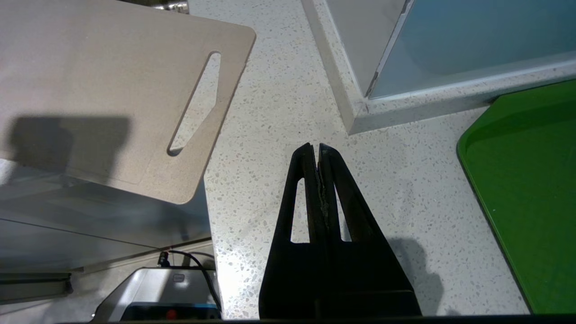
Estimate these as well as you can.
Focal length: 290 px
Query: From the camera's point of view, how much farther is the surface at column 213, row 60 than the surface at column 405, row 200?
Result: 6.3 cm
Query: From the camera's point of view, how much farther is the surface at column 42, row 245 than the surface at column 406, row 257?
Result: 36.9 cm
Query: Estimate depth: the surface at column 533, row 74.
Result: 29.4 cm
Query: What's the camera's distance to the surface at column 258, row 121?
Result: 32.4 cm
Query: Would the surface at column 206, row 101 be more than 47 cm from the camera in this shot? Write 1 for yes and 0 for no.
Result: 0
